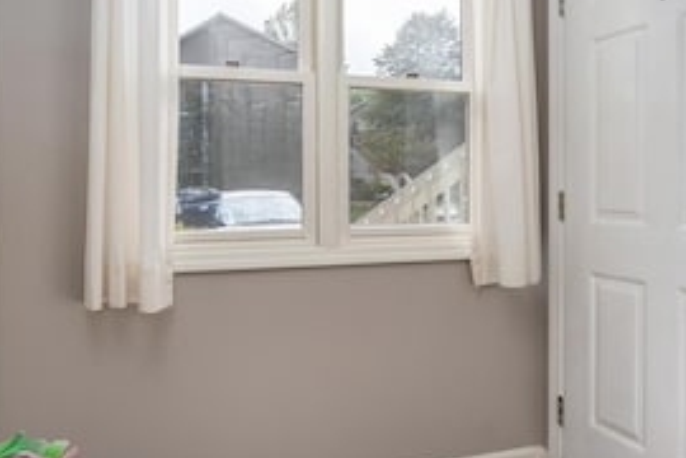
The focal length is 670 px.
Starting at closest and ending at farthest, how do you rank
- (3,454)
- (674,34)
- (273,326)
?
(3,454)
(674,34)
(273,326)

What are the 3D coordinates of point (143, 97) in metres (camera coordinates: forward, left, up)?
(1.97, 0.59, 0.39)

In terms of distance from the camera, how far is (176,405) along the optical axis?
7.05 ft

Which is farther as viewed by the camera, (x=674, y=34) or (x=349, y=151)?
(x=349, y=151)

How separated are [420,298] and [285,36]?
1029mm

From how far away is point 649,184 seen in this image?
2036mm

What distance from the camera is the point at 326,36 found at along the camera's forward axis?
2.23 meters

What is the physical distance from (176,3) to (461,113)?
1084 millimetres

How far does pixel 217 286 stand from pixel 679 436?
1468 mm

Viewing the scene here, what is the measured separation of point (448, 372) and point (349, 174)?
0.81 meters

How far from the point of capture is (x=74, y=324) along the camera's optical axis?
2.05 m

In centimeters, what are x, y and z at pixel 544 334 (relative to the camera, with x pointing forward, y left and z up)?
(258, -77, -40)

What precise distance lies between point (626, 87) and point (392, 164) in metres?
0.81

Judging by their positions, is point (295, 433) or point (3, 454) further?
point (295, 433)

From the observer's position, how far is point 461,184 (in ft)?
8.19

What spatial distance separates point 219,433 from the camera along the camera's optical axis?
7.20 feet

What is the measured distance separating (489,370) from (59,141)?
1.67m

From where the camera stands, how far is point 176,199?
215 centimetres

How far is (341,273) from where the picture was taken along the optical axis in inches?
91.0

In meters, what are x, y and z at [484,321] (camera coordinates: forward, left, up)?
(2.50, -0.52, -0.34)

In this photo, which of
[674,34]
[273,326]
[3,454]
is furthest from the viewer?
[273,326]

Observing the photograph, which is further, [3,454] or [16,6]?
[16,6]

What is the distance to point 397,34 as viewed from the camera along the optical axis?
238 centimetres
